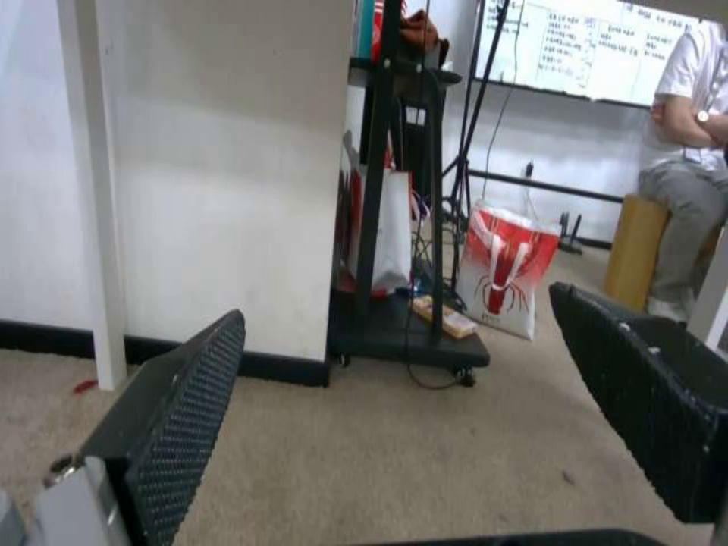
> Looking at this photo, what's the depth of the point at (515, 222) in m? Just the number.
1.26
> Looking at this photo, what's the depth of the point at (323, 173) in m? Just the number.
0.75
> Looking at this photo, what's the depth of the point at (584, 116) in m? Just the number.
2.73
